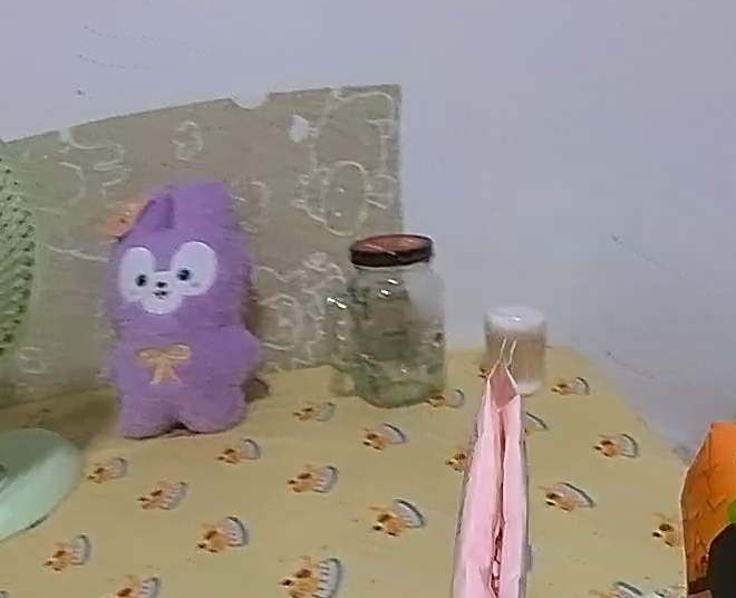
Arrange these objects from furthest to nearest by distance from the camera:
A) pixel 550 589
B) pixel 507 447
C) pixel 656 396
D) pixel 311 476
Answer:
1. pixel 656 396
2. pixel 311 476
3. pixel 550 589
4. pixel 507 447

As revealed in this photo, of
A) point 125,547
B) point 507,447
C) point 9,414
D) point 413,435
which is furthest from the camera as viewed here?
point 9,414

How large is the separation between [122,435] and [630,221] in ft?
1.819

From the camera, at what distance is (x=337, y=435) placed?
1.821 feet

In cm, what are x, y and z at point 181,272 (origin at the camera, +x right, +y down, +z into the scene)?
(-16.0, -2.8, 58.1)

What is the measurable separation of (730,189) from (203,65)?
570 mm

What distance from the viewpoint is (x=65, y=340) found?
664 mm

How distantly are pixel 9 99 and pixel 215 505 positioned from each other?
0.446m

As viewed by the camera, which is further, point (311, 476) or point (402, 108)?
point (402, 108)

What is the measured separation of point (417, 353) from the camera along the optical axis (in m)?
0.593

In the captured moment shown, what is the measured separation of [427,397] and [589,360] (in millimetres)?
235

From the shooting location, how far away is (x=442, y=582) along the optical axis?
0.370 m

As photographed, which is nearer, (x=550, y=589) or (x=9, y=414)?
(x=550, y=589)

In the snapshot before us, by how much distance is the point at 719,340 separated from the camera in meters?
0.753

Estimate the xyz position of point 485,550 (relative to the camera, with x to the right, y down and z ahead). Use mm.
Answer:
(17, 37, 96)

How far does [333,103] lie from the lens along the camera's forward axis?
25.22 inches

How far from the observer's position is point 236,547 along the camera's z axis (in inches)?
16.56

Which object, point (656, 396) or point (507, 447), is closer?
point (507, 447)

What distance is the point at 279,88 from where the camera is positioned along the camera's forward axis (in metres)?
0.630

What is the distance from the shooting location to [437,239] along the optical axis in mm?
687

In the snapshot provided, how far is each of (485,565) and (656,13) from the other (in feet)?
2.313

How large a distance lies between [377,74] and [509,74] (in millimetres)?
127

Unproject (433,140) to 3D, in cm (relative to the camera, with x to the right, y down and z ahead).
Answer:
(5.9, -15.7, 66.0)
